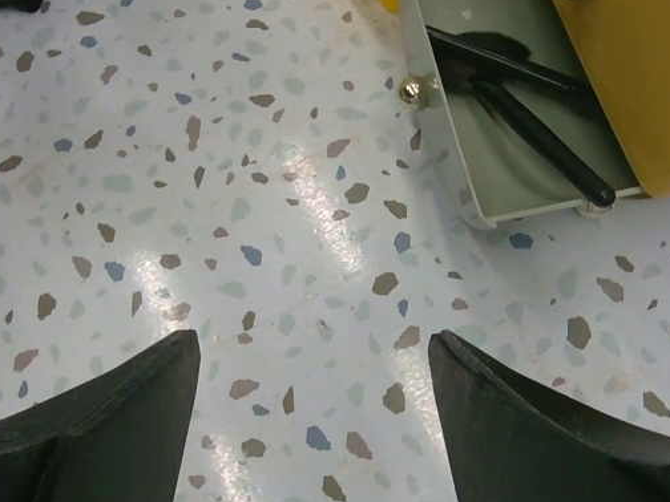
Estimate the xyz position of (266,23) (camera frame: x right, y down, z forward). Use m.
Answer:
(-0.057, -0.190, 0.444)

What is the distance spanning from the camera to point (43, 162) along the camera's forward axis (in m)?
0.414

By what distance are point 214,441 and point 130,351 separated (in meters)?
0.088

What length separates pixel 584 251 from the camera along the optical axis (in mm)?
363

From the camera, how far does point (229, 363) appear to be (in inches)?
13.86

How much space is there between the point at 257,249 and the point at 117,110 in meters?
0.172

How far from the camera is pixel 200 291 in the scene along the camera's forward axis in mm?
370

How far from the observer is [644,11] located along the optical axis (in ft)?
0.798

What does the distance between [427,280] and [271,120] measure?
174mm

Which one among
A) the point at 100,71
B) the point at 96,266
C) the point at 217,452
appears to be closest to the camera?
the point at 217,452

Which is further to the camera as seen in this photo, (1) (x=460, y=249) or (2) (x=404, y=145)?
(2) (x=404, y=145)

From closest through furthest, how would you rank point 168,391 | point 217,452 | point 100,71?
1. point 168,391
2. point 217,452
3. point 100,71

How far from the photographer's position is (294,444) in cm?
33.2

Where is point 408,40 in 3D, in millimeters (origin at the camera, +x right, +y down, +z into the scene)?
(49, -141, 359)

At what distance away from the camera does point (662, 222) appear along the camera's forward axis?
1.202 ft

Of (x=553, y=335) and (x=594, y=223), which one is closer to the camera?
(x=553, y=335)

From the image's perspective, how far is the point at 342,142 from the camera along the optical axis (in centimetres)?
40.2

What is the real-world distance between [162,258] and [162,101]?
135 millimetres

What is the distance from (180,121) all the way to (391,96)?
0.550 feet

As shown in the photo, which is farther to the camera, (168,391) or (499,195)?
(499,195)

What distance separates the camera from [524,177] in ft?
1.143

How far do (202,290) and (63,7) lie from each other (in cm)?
30.1

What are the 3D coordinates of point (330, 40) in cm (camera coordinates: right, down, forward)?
(-0.4, -17.1, 43.3)
